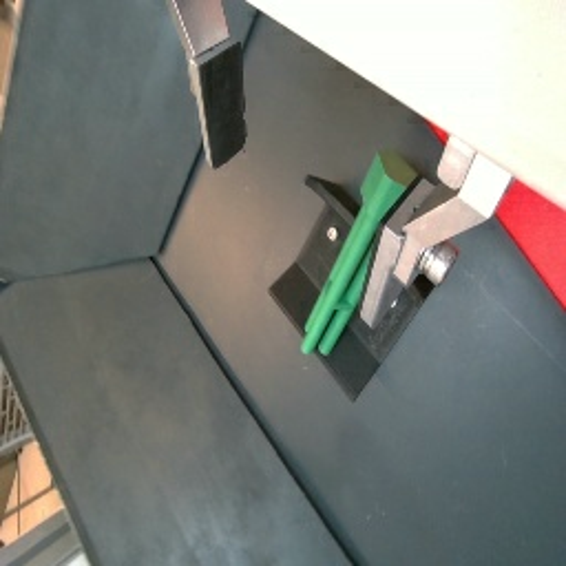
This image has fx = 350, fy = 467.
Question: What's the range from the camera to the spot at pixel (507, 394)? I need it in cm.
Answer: 29.1 centimetres

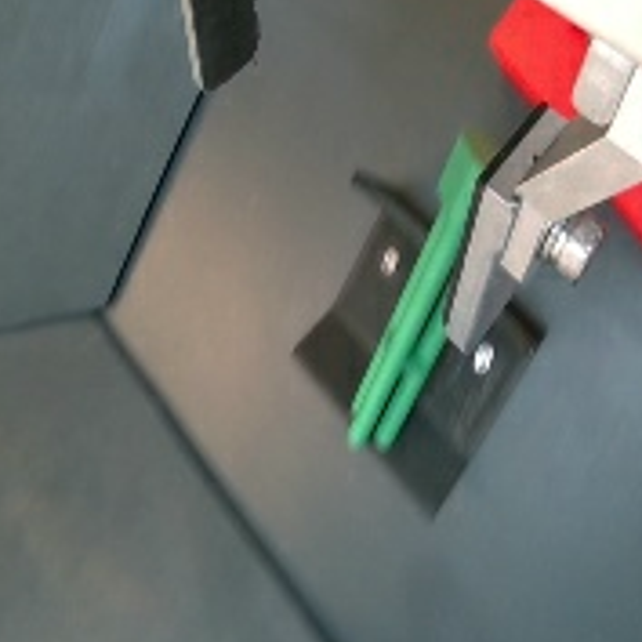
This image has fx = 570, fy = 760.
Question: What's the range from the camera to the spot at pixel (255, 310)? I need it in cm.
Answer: 43.4 centimetres

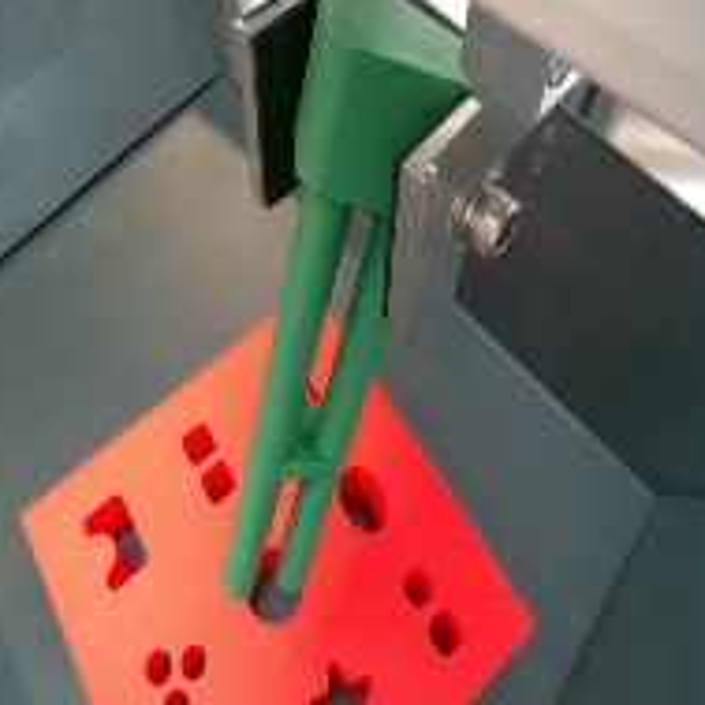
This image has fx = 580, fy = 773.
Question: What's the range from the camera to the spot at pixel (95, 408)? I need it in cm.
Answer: 43.9 centimetres

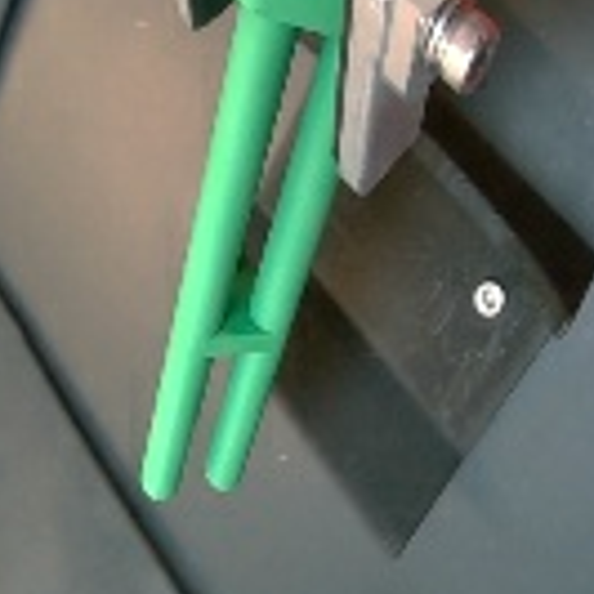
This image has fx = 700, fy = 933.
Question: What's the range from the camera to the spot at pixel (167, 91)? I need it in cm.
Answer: 33.0 centimetres

